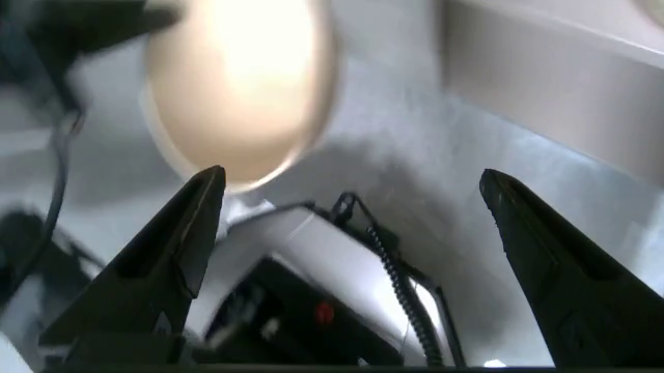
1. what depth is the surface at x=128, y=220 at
748mm
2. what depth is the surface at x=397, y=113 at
717mm
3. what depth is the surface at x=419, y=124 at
701mm
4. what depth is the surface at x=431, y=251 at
673mm
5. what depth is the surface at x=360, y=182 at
736mm
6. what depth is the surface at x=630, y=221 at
566mm
